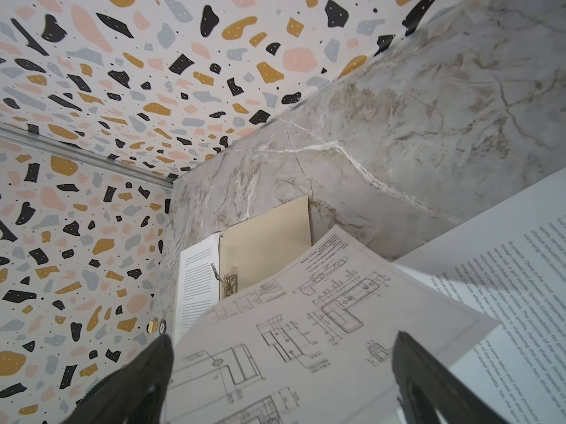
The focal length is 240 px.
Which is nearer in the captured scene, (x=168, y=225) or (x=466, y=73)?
(x=466, y=73)

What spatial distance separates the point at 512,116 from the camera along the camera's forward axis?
24.7 cm

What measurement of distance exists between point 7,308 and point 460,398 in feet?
3.12

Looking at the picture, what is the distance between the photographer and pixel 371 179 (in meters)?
0.34

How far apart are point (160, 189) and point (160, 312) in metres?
0.43

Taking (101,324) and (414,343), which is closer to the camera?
(414,343)

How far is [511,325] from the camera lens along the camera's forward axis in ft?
0.71

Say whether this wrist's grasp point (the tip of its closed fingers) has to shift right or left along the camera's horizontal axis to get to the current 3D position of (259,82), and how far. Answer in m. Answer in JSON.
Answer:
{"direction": "left", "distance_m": 0.047}

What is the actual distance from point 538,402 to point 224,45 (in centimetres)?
56.5

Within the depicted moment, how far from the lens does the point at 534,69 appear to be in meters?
0.24

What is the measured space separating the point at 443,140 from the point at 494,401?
0.25 meters

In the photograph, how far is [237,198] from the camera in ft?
1.88

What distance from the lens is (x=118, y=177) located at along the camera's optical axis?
0.82 meters

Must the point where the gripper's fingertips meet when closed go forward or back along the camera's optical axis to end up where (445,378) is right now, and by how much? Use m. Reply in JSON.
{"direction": "back", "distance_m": 0.026}

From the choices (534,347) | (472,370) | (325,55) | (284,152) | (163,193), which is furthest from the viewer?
(163,193)

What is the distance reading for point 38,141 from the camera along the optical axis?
0.68m

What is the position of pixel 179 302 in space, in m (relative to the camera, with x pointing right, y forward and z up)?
(-0.288, 0.662, -0.234)

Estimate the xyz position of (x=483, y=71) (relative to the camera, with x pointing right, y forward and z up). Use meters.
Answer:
(0.233, 0.274, 0.153)

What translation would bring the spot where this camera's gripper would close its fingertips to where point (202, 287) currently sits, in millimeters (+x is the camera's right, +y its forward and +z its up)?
(-201, 500, -125)

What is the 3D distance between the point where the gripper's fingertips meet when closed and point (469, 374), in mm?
244

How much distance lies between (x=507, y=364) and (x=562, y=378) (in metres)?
0.03

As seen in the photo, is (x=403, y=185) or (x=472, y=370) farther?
(x=403, y=185)

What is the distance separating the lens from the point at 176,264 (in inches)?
28.55

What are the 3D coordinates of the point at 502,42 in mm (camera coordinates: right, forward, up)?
(249, 267, 180)

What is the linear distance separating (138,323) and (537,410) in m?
0.94

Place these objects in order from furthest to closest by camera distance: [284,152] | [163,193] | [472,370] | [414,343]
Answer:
[163,193], [284,152], [472,370], [414,343]

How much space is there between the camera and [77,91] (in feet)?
1.70
